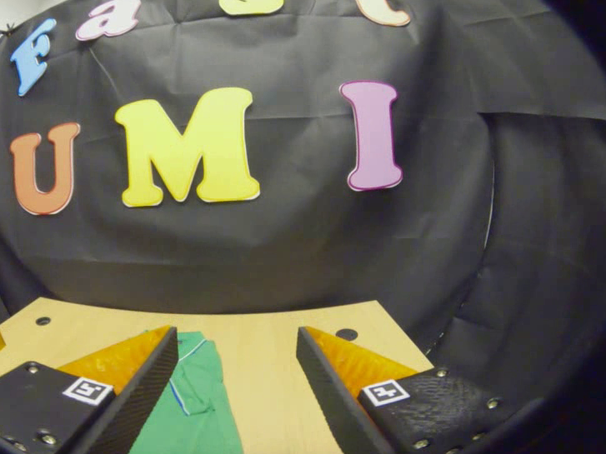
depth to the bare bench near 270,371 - 469 millimetres
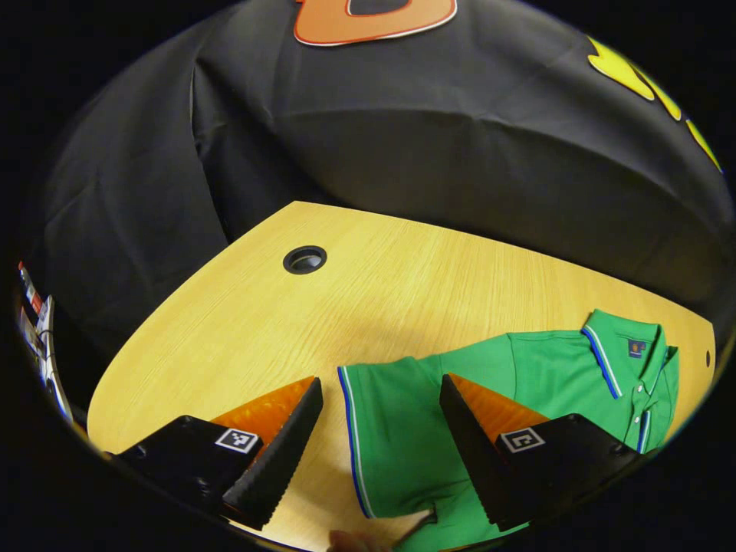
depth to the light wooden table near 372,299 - 209 millimetres
